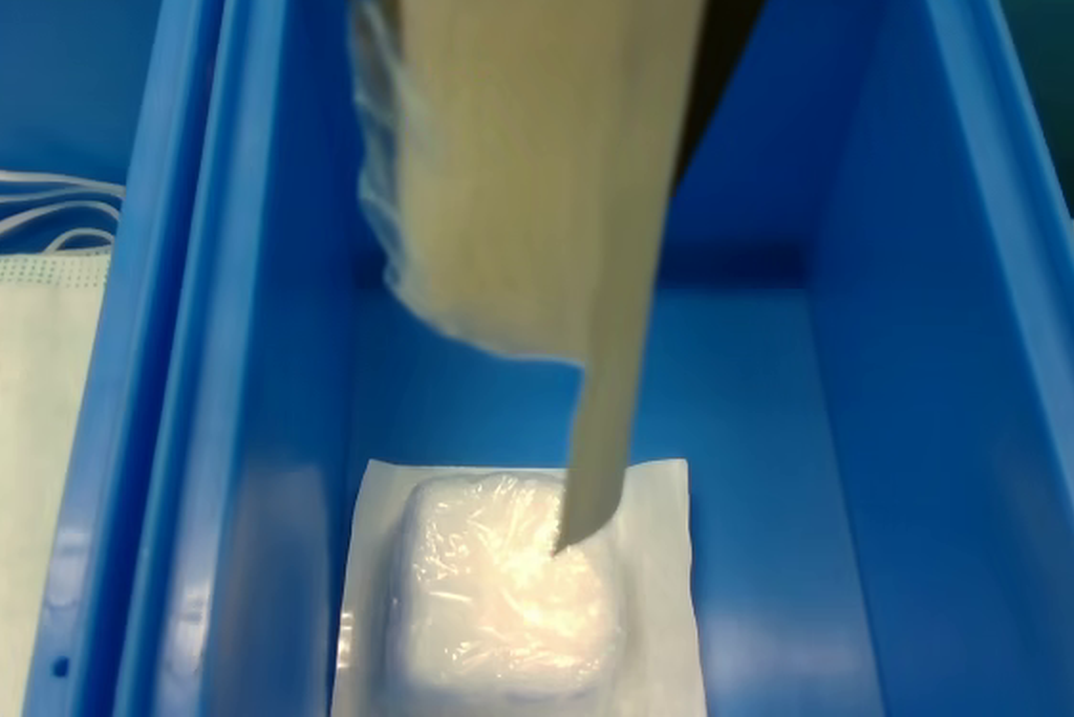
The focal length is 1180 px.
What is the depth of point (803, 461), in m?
0.298
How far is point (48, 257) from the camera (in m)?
0.318
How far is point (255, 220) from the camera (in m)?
0.209
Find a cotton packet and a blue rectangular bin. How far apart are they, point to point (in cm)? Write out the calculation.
Cotton packet: pixel (465, 622), depth ≈ 24.9 cm
Blue rectangular bin: pixel (872, 381), depth ≈ 27.0 cm
Difference across the image ≈ 10.4 cm
Depth difference = 27.0 − 24.9 = 2.1 cm
Total distance = √(difference across the image² + depth difference²) = √(10.4² + 2.1²) = 10.6 cm
